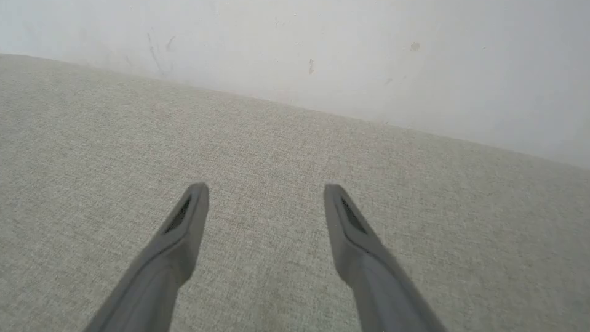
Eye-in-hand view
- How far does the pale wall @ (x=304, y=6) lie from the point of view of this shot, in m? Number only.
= 0.370
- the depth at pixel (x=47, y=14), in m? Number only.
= 0.473
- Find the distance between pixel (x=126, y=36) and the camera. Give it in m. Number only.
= 0.462
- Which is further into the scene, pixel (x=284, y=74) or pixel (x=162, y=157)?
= pixel (x=284, y=74)
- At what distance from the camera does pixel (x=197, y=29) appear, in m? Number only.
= 0.424
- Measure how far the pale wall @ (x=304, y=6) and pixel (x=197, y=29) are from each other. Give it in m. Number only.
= 0.163
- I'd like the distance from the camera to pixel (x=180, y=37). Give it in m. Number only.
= 0.439
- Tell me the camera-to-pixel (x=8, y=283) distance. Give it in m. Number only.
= 0.121
